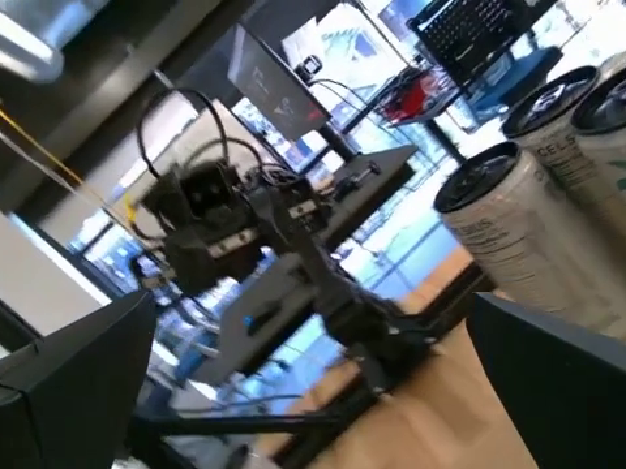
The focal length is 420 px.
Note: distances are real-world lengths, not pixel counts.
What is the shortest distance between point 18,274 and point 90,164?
1045 millimetres

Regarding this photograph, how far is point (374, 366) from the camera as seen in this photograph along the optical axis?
2.189 ft

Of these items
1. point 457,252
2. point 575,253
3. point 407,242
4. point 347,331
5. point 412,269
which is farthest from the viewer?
point 407,242

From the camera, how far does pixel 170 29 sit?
3.292m

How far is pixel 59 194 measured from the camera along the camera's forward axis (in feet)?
11.042

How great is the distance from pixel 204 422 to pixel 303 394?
0.922 feet

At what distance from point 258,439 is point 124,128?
321.2 centimetres

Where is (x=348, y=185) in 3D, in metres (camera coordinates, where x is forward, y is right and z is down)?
(1.197, 0.099, -0.137)

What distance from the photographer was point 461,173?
0.254 m

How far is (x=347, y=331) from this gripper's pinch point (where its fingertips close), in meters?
0.529

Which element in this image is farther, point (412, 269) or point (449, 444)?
point (412, 269)

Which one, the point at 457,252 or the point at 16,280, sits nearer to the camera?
the point at 457,252

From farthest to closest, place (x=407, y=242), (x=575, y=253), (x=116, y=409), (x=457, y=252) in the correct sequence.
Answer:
(x=407, y=242) > (x=457, y=252) > (x=575, y=253) > (x=116, y=409)

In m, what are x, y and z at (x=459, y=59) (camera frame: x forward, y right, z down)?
(2.146, 0.725, -0.872)

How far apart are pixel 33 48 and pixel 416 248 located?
2.944m

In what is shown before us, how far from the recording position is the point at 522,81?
8.608 ft

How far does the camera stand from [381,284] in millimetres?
2941

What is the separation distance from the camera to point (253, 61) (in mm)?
1215

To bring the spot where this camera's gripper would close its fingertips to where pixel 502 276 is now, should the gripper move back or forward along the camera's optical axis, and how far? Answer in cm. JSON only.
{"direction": "forward", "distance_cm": 12.8}

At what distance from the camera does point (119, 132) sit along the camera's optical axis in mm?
3366

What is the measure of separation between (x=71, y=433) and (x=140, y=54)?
379.4 centimetres

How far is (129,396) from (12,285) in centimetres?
388.3

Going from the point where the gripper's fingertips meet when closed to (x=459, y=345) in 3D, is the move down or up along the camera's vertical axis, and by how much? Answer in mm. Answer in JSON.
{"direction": "down", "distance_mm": 142}

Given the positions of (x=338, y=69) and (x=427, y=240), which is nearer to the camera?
(x=427, y=240)

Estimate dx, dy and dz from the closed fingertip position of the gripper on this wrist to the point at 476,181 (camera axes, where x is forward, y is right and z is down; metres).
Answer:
(0.121, 0.084, -0.046)

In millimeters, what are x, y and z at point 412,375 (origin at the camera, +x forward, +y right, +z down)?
(647, 149, 213)

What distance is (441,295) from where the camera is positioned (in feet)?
2.373
